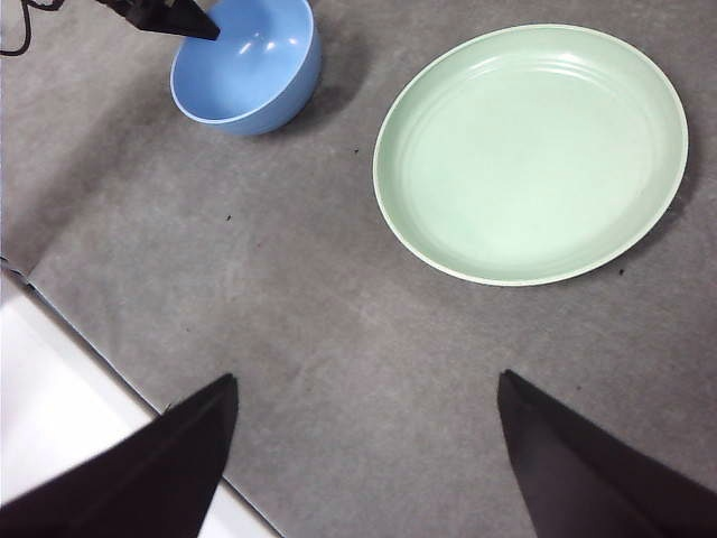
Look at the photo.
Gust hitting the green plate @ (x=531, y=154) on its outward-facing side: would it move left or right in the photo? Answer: left
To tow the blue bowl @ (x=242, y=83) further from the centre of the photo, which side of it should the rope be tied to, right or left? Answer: left
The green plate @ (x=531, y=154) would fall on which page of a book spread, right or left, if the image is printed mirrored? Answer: left
